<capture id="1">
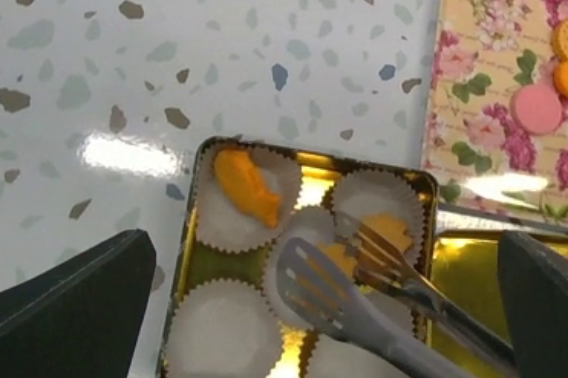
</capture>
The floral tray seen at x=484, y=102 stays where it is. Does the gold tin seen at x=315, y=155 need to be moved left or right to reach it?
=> right
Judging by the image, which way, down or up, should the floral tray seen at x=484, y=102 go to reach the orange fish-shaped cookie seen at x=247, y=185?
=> down
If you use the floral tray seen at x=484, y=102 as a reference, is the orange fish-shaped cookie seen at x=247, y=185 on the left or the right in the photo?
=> left
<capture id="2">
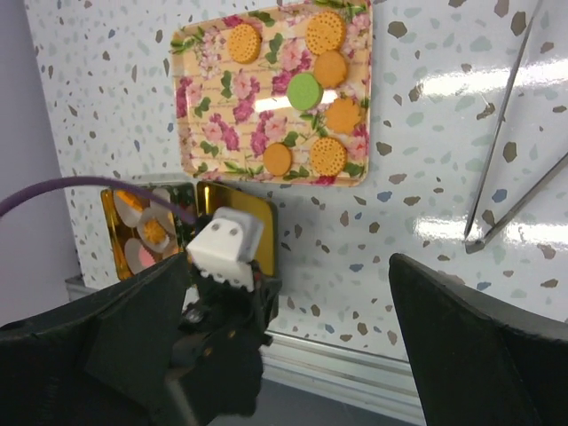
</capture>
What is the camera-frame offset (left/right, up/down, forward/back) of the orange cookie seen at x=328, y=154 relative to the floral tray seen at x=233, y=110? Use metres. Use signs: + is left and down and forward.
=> -0.126, 0.074, -0.062
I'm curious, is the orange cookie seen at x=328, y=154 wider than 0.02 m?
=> yes
